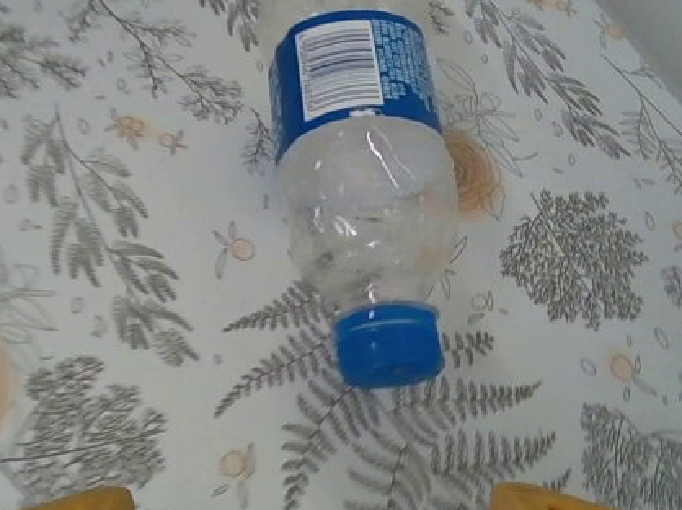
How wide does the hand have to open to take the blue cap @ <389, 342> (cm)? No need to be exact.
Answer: 3 centimetres
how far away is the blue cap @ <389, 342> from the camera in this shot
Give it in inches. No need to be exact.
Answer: 7 inches
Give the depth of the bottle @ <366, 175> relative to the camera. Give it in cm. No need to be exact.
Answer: 18 centimetres
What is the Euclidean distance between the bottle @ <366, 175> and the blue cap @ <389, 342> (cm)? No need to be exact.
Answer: 5 centimetres
